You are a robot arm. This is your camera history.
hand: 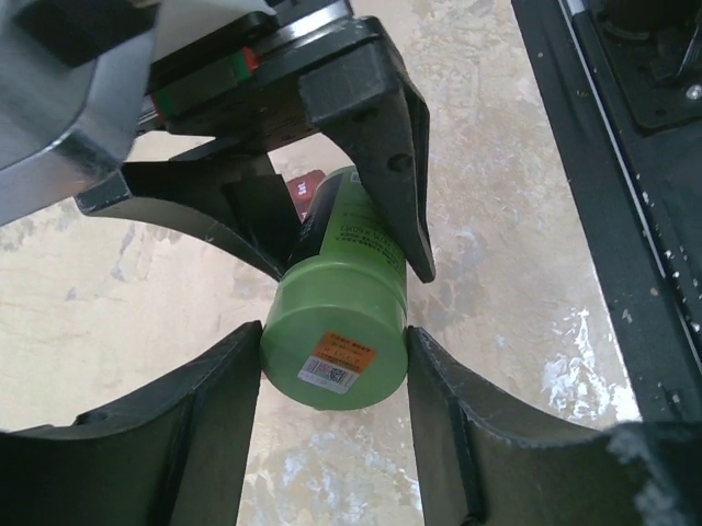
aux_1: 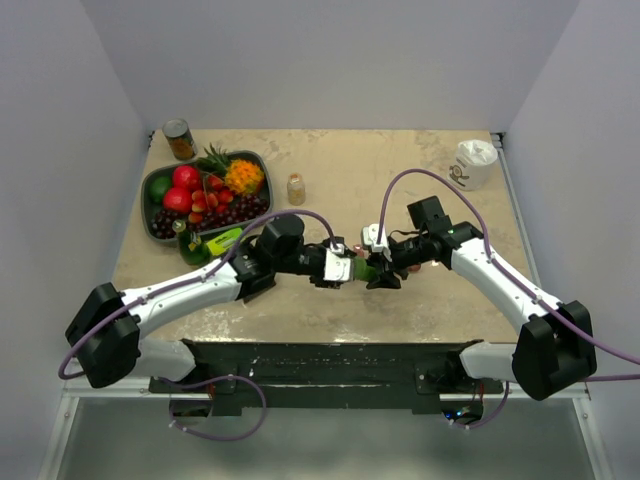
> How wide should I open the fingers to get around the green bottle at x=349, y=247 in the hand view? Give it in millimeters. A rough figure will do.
About 45 millimetres
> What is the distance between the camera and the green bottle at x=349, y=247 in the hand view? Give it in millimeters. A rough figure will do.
About 151 millimetres
